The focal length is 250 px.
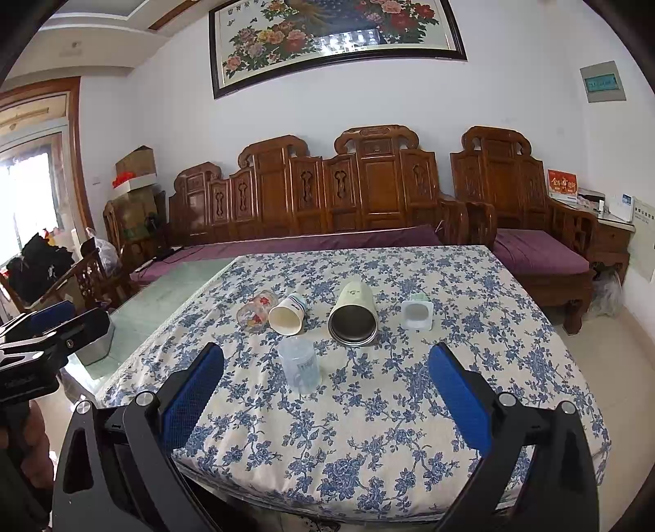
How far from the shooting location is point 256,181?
1.615 meters

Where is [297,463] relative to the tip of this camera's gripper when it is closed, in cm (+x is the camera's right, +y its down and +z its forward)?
(-3.9, 20.6, 13.0)

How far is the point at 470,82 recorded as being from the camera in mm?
1047

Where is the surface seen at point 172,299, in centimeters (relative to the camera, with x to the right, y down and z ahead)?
(-52.9, 8.1, 75.2)

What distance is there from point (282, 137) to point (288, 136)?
48mm

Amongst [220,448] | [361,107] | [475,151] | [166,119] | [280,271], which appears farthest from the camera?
[166,119]

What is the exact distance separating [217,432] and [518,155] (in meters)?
1.894

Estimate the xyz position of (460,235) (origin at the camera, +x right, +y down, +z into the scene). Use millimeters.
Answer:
(535, -163, 893)

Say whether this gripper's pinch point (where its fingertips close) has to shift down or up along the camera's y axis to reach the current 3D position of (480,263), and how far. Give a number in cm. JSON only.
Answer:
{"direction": "up", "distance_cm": 7.5}

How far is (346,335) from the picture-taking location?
471 mm

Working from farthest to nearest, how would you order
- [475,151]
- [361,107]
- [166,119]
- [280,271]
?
[166,119] > [361,107] > [475,151] > [280,271]

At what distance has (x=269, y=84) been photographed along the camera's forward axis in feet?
4.427

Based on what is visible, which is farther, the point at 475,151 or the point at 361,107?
the point at 361,107

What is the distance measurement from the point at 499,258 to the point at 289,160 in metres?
1.348

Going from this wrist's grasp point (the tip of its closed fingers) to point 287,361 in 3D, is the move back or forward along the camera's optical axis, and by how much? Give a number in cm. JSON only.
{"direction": "forward", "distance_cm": 21.4}

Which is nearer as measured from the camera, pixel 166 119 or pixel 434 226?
pixel 434 226

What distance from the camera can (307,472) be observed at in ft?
0.804

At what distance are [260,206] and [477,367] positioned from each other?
1.612m

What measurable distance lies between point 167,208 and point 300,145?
1.377 m

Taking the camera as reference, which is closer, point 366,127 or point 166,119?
point 366,127

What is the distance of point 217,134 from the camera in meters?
1.581

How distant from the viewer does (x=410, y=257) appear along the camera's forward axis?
2.595 feet

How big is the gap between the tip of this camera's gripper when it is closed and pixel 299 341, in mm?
255

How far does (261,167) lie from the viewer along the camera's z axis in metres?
1.582

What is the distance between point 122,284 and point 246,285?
1.544m

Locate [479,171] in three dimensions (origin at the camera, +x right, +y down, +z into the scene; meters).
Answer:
(0.936, -0.639, 1.234)

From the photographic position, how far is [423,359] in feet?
1.305
